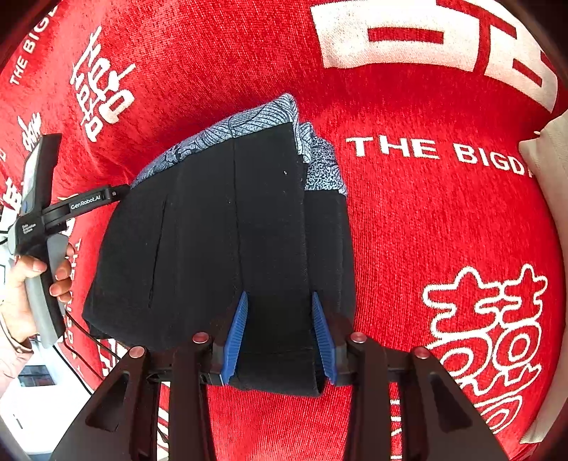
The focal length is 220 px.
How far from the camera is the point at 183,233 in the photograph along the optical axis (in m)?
0.18

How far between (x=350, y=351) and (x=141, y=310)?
0.20m

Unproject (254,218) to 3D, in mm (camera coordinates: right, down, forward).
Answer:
(-18, -14, 156)

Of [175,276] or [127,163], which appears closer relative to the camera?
[175,276]

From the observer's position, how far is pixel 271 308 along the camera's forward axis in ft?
0.44

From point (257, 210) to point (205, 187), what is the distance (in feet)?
0.20

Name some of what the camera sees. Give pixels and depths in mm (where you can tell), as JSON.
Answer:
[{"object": "cable", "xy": [76, 353]}, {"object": "blue patterned waistband", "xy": [249, 121], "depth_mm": 184}, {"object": "black pants", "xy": [213, 231], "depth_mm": 166}]

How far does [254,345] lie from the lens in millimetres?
126

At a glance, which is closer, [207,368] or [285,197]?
[207,368]

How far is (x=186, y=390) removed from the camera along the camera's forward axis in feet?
0.17

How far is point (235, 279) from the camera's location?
0.15 metres

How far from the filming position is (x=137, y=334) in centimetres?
17.0

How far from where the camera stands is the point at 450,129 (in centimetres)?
16.6

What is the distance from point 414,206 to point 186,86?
254 mm

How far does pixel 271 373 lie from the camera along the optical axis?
0.12 metres

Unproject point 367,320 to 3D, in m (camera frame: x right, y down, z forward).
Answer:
(0.067, 0.063, 0.152)

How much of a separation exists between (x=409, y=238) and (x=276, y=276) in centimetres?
11.2
